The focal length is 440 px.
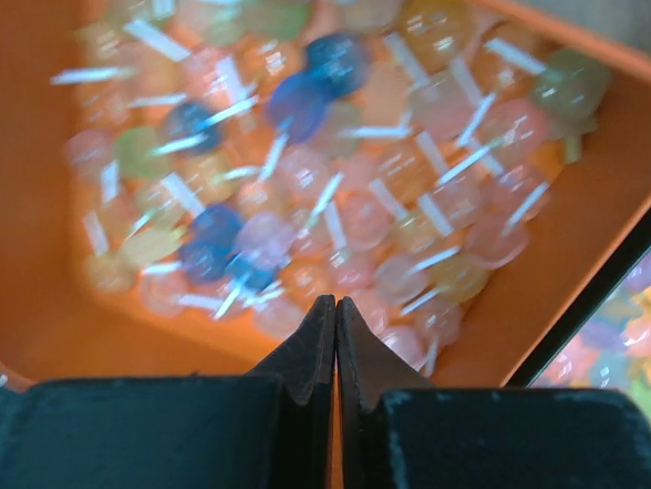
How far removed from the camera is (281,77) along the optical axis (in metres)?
0.157

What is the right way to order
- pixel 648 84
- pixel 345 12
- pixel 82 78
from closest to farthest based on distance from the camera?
pixel 648 84
pixel 345 12
pixel 82 78

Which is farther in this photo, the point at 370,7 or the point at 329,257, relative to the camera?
the point at 329,257

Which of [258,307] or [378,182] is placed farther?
[258,307]

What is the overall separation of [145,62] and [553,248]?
164 mm

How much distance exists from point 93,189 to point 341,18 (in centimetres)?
12.6

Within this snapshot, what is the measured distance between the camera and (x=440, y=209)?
0.168 meters

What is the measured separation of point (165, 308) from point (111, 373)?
3.7 centimetres

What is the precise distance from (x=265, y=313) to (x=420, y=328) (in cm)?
7.4

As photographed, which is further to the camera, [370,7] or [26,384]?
[26,384]

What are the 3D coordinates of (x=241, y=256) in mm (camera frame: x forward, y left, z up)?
(195, 37, -5)

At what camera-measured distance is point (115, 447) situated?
3.1cm

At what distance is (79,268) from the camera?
0.210 metres

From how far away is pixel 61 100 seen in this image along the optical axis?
0.166m

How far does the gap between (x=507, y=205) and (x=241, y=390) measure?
0.500 ft

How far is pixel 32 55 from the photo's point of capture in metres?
0.148

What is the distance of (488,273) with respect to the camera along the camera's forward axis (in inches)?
7.07

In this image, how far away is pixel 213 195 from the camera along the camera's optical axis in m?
0.187

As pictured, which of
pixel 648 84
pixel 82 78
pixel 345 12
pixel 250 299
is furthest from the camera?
pixel 250 299

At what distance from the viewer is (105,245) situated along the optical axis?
0.206 metres

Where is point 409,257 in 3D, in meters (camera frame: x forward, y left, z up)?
(0.181, -0.035, -0.006)

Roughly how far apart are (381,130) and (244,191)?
0.063 metres

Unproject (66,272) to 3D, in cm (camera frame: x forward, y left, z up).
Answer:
(20.6, 12.1, -1.3)
